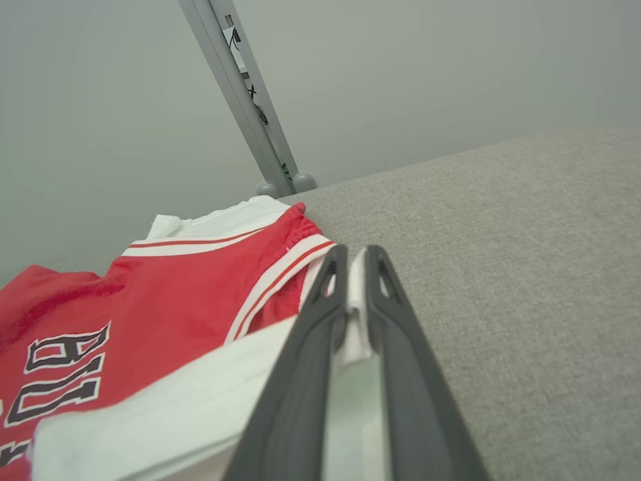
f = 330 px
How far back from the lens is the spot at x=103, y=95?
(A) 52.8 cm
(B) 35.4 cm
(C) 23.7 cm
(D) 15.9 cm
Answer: A
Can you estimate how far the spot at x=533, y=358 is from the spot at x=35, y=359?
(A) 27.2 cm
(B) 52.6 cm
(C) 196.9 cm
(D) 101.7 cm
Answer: A
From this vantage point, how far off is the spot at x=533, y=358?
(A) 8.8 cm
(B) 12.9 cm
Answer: B
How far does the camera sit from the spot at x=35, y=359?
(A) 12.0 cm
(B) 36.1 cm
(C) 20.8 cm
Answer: C
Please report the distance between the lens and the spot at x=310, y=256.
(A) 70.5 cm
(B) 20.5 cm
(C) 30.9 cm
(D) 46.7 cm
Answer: B
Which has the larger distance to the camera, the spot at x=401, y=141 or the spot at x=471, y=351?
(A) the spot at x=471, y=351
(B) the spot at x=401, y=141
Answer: B
